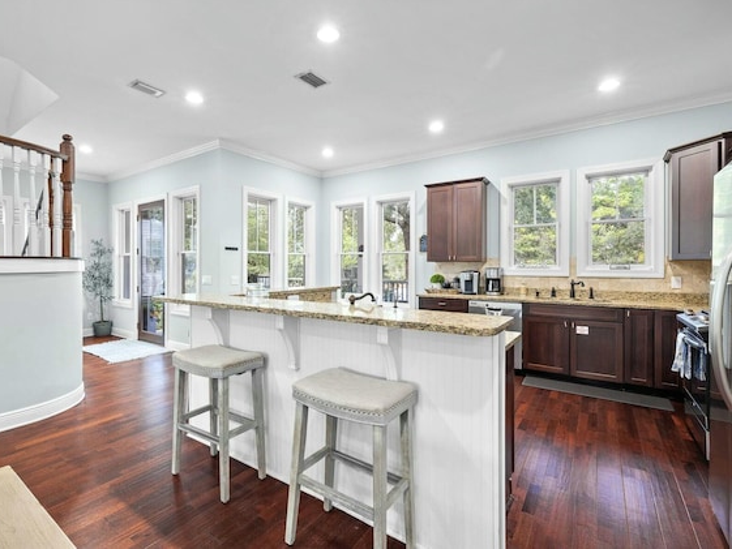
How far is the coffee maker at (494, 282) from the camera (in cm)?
491.8
